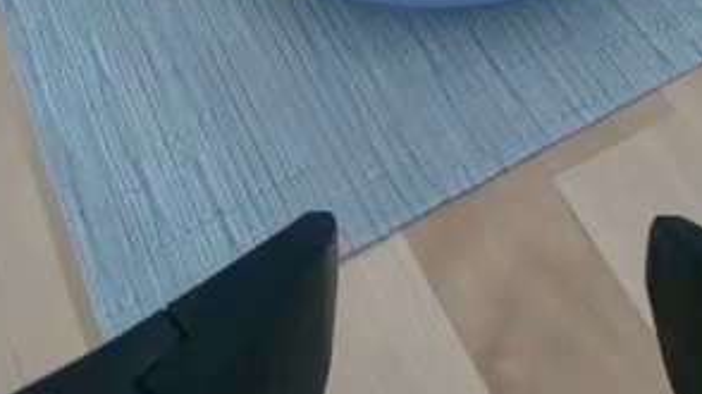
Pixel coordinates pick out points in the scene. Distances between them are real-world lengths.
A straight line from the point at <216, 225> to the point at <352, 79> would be 2.5 inches long.
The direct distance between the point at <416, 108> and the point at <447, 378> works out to 3.3 inches.
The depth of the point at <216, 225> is 9.3 inches.
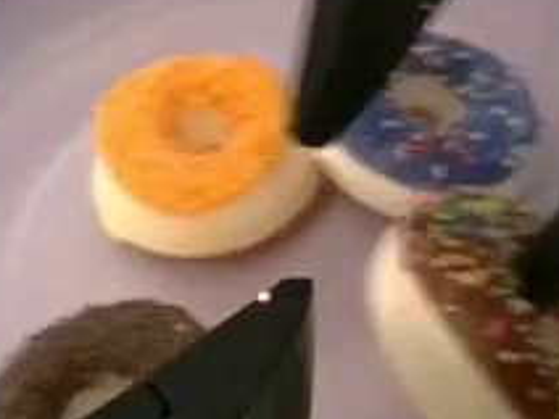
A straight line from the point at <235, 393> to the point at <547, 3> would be 6.5 inches long.
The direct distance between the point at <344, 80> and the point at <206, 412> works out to 3.2 inches.
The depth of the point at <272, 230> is 6.7 inches.
